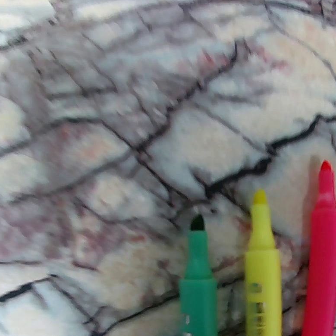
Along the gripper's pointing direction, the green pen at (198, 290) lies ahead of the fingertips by 19 millimeters.
